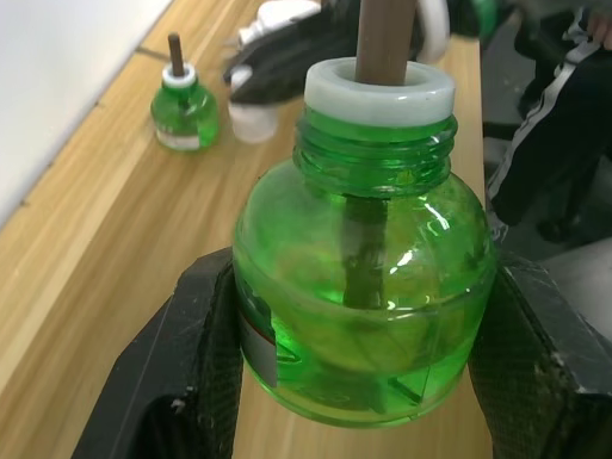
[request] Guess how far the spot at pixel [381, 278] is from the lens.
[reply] 67 millimetres
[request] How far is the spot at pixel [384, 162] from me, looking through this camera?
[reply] 64 millimetres
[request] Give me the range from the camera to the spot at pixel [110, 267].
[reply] 300 millimetres
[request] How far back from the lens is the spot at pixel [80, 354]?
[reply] 266 millimetres
